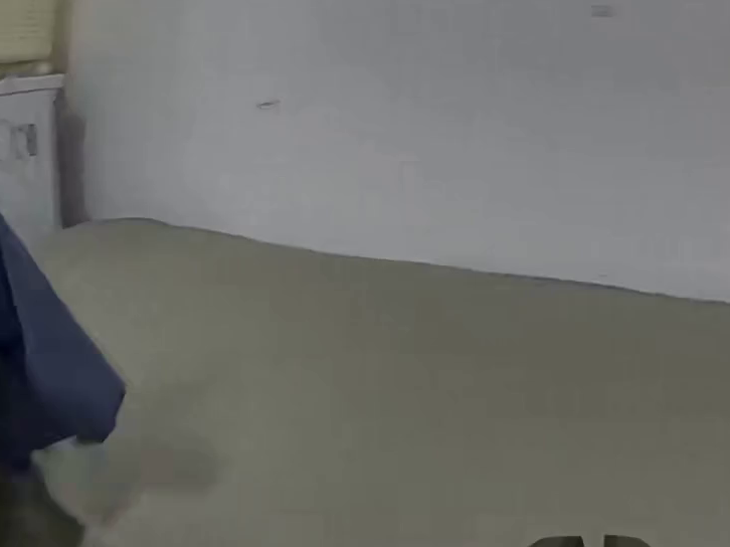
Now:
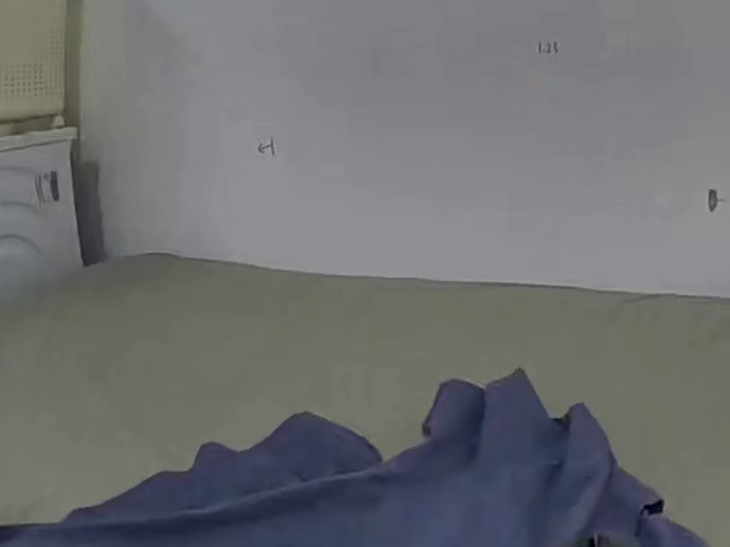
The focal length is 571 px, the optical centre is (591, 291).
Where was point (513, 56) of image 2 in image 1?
[558, 20]
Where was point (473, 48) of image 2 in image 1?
[512, 8]
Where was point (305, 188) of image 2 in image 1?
[310, 154]
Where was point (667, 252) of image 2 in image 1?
[714, 253]
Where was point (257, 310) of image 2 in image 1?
[248, 294]
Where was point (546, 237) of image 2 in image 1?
[581, 227]
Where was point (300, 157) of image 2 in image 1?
[306, 119]
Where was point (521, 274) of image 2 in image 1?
[549, 266]
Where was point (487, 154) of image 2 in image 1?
[520, 128]
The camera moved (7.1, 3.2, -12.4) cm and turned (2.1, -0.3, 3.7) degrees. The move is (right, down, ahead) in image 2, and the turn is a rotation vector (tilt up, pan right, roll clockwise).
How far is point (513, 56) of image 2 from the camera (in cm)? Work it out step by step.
In image 1: (558, 20)
Lens distortion: too large to triangulate
Depth: about 104.5 cm
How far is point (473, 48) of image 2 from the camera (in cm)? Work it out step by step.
In image 1: (512, 8)
Lens distortion: too large to triangulate
Depth: about 104.4 cm
